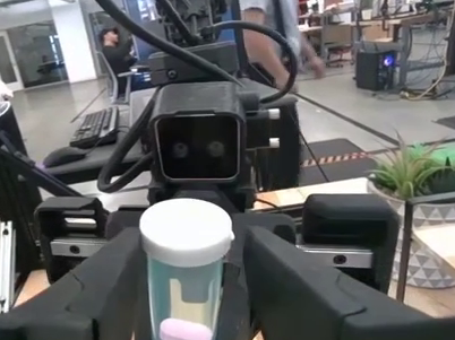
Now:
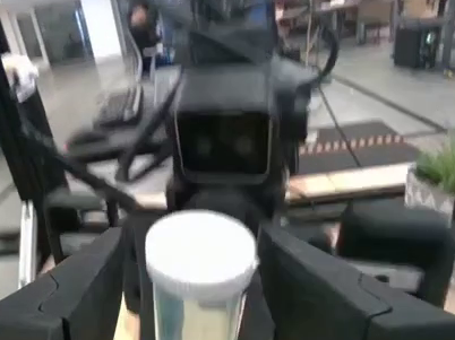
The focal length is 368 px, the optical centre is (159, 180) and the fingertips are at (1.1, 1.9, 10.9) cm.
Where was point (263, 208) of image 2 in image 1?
[235, 204]
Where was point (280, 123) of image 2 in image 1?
[246, 126]
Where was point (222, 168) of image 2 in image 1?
[197, 175]
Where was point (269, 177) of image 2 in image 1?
[240, 176]
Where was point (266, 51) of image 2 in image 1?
[234, 66]
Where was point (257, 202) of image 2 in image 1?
[230, 199]
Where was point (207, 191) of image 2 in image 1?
[185, 189]
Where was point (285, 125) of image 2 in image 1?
[251, 130]
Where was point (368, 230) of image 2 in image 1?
[324, 214]
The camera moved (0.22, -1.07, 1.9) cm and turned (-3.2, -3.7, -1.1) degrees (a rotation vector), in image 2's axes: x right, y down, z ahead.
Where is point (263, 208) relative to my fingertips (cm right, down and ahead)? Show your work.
Match in image 1: (235, 204)
Lens distortion: small
Corrected for the turn = (235, 204) rotated by (3.2, 3.7, 1.1) degrees = (260, 185)
Disparity in y = 185 - 208 = -23 px
Pixels from centre = 185 - 180 = 5 px
Depth = (focal length · move down - pixels from centre · move ahead) / disparity = (368 · (-1.07) - 5 · 1.9) / (-23) = (-393.76 - 9.5) / (-23) = -403.26 / (-23) = 17.5 cm
Right of the camera = (x - centre x) · depth / focal length = (263 - 159) · 17.5 / 368 = 4.9 cm
Down from the camera = (y - centre y) · depth / focal length = (208 - 180) · 17.5 / 368 = 1.3 cm
From the fingertips = (right, down, depth) - fingertips = (4.9, 1.3, 17.5) - (1.1, 1.9, 10.9) = (3.8, -0.6, 6.6) cm
Between the fingers? no
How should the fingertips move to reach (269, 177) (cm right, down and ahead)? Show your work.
Match in image 1: (240, 176)
Lens distortion: small
Corrected for the turn = (240, 176) rotated by (3.2, 3.7, 1.1) degrees = (266, 157)
Disparity in y = 157 - 177 = -20 px
Pixels from centre = 157 - 180 = -23 px
Depth = (focal length · move down - pixels from centre · move ahead) / disparity = (368 · (-1.07) - (-23) · 1.9) / (-20) = (-393.76 - (-43.7)) / (-20) = -350.06 / (-20) = 17.5 cm
Right of the camera = (x - centre x) · depth / focal length = (269 - 159) · 17.5 / 368 = 5.2 cm
Down from the camera = (y - centre y) · depth / focal length = (177 - 180) · 17.5 / 368 = -0.1 cm
From the fingertips = (right, down, depth) - fingertips = (5.2, -0.1, 17.5) - (1.1, 1.9, 10.9) = (4.1, -2.0, 6.6) cm
Between the fingers? no
